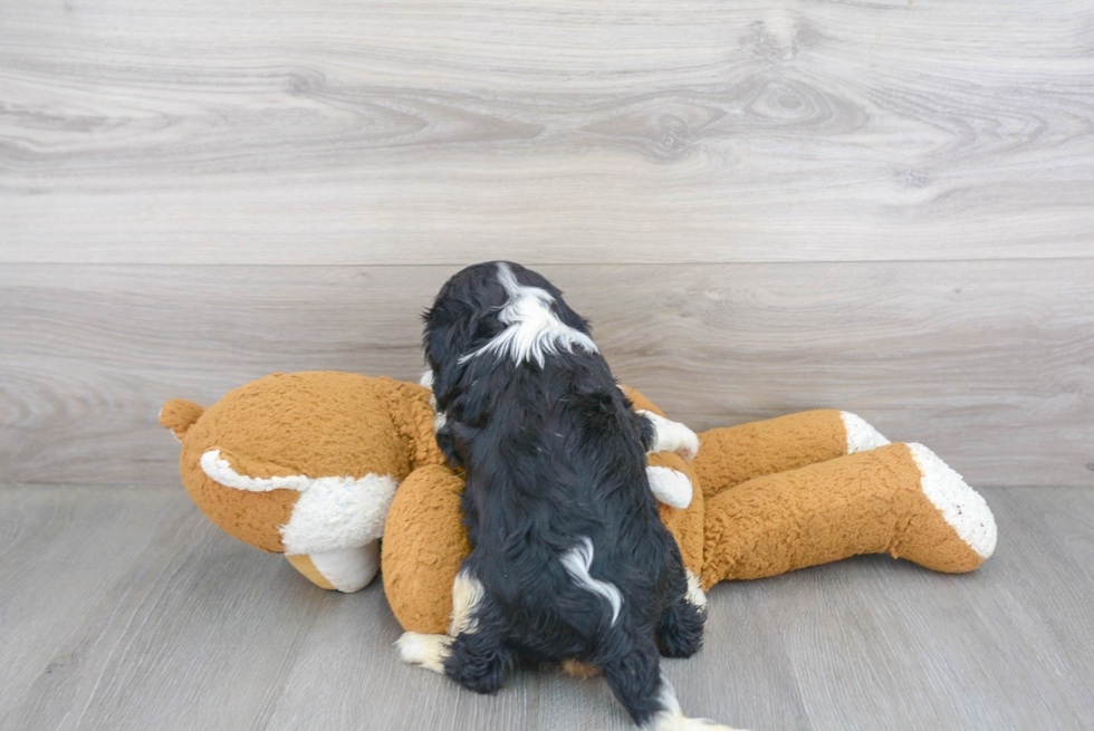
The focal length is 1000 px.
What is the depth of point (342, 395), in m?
0.766
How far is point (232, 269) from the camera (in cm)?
89.0
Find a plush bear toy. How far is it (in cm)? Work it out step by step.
Location: (712, 500)
Opposite edges: (182, 472), (991, 517)
Span in the image = √((991 − 182)² + (517 − 472)²) = 810 px
True span ≈ 63.0 cm
Distance = focal length × true span / span in the image = 1000 × 63.0 / 810 = 77.8 cm
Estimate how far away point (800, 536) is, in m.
0.783
